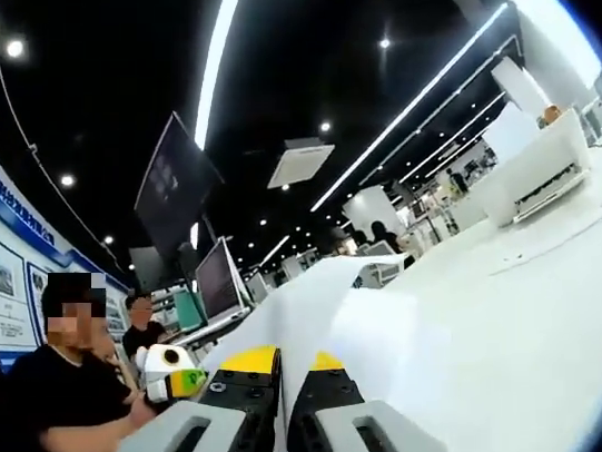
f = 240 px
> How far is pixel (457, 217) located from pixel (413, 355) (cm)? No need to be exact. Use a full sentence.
The vector from pixel (457, 217) to pixel (413, 355) has a length of 568 centimetres.
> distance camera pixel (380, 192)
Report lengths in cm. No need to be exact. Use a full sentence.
The camera is separated from pixel (380, 192) by 559 centimetres.
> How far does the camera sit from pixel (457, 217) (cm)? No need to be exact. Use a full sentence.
The distance between the lens and pixel (457, 217) is 463 centimetres.
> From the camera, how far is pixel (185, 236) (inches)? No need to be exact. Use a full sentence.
Pixel (185, 236) lies at roughly 33 inches from the camera.
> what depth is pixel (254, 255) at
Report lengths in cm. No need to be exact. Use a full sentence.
Pixel (254, 255) has a depth from the camera of 532 centimetres.
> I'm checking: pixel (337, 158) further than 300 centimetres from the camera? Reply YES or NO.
YES
